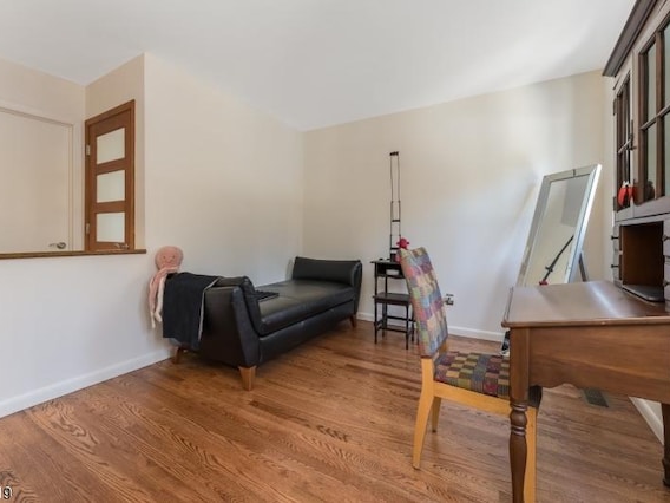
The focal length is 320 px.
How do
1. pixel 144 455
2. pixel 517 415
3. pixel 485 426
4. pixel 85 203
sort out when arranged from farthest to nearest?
pixel 85 203
pixel 485 426
pixel 144 455
pixel 517 415

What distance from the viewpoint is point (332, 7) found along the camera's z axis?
6.49 ft

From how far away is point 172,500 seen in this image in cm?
126

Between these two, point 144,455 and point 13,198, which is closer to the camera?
point 144,455

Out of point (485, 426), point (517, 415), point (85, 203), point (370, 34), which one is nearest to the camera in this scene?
point (517, 415)

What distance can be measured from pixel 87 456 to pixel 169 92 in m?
2.61

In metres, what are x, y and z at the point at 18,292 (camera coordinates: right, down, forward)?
(-1.92, 0.25, 1.86)

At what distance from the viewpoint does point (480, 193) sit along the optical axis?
10.7 feet

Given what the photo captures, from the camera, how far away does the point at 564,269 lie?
255 cm

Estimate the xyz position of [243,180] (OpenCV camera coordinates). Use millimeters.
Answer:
(-1010, -787, 3465)

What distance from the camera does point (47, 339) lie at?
201 centimetres

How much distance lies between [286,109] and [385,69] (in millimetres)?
1339

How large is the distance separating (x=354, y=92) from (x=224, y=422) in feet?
9.96

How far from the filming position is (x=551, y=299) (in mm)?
1298

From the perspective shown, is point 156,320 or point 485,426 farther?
point 156,320

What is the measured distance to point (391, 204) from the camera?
3.75 meters

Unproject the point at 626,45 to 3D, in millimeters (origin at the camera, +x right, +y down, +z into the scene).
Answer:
(1258, -888, 1406)

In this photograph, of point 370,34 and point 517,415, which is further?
point 370,34

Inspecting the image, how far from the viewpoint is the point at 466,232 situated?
334cm

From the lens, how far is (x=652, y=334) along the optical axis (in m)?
0.88

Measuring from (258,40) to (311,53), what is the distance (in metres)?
0.42

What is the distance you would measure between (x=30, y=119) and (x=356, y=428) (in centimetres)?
365

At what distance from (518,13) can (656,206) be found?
1.62 meters
